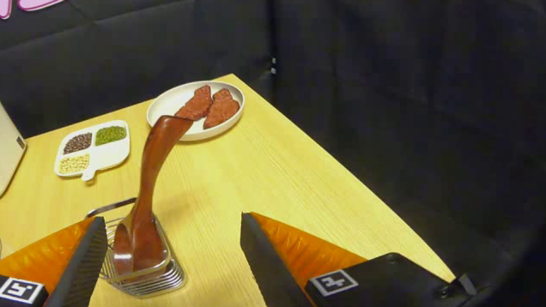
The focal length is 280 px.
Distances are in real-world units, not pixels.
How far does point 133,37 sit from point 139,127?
289 mm

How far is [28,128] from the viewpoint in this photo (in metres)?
0.520

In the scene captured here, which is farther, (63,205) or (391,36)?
(391,36)

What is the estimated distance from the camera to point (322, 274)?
98 mm

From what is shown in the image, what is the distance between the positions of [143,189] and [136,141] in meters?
0.283

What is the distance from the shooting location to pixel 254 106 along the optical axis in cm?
53.8

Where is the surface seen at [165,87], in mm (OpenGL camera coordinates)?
(-299, 211, -703)

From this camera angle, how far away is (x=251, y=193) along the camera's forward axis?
378 mm

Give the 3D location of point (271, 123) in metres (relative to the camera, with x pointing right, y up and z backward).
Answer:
(-0.002, 0.062, -0.497)

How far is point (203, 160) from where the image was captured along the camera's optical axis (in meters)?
0.429

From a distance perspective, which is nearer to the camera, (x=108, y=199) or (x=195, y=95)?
(x=108, y=199)

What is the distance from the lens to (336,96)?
81.9 centimetres

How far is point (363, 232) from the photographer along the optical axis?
0.323 meters

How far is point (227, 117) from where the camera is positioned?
0.482 metres

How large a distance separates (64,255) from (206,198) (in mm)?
286

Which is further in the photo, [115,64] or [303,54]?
[303,54]

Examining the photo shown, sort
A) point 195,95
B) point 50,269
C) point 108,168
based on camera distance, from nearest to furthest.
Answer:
point 50,269
point 108,168
point 195,95

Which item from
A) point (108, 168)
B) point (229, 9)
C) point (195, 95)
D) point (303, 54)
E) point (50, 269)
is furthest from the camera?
point (303, 54)

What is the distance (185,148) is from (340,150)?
2.006 ft

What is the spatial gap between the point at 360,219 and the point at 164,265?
24.0 cm

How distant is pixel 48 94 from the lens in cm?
50.6

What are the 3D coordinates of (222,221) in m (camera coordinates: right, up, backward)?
(-0.058, -0.100, -0.341)

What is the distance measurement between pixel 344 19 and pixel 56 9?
748 millimetres
